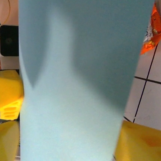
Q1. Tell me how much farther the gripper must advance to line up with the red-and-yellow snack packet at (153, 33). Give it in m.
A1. 0.23 m

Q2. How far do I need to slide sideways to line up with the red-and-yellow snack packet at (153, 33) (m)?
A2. right 0.19 m

